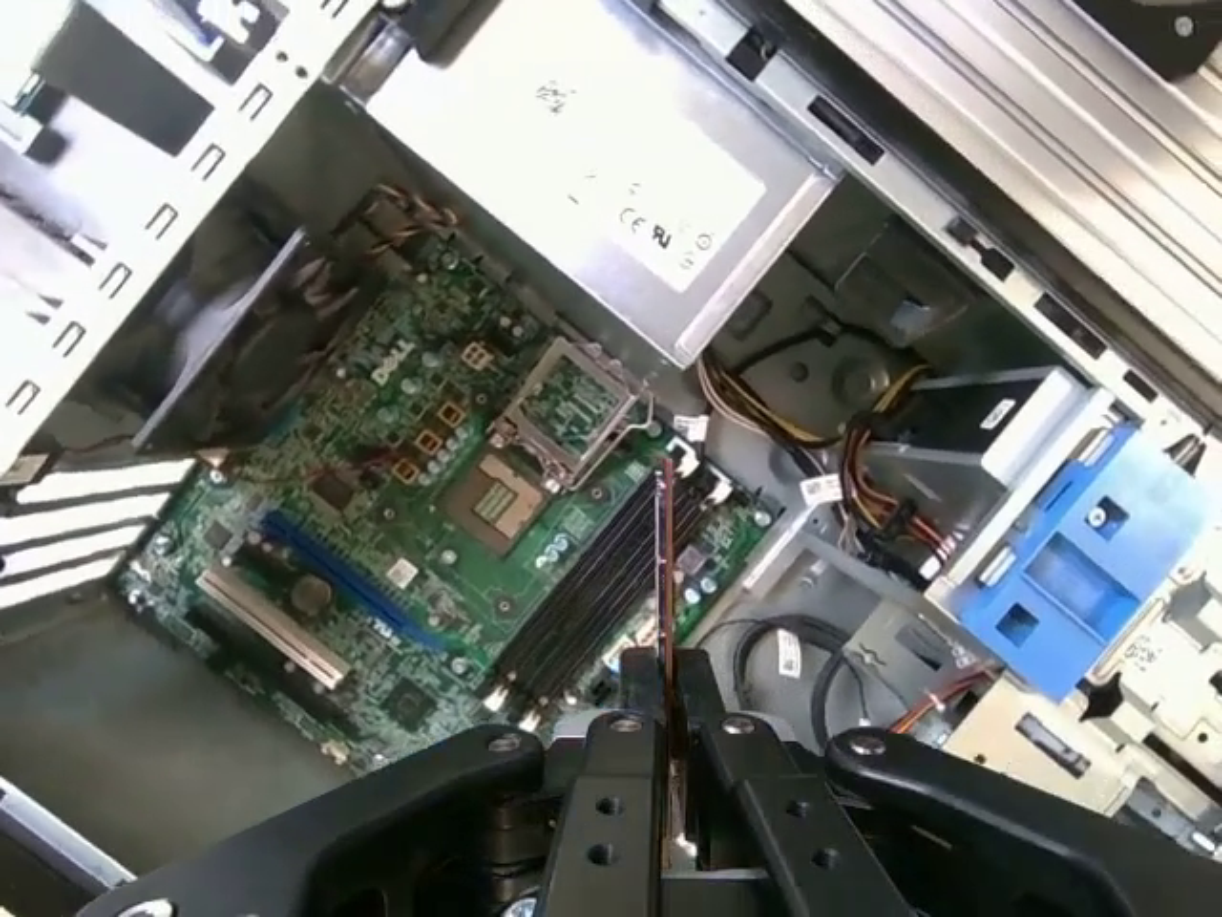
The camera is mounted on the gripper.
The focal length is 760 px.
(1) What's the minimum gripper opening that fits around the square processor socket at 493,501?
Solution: 42 mm
